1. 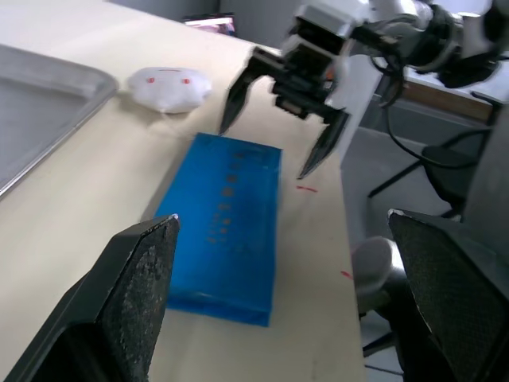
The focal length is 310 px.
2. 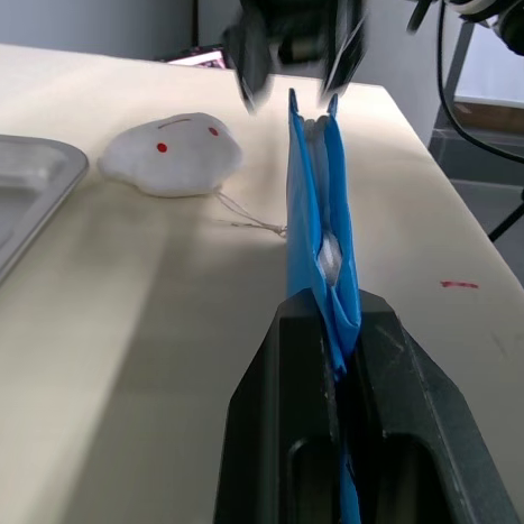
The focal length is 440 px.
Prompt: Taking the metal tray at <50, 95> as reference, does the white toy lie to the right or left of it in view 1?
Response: right

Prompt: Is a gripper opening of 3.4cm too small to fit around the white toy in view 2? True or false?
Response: true

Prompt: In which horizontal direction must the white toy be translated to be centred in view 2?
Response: right

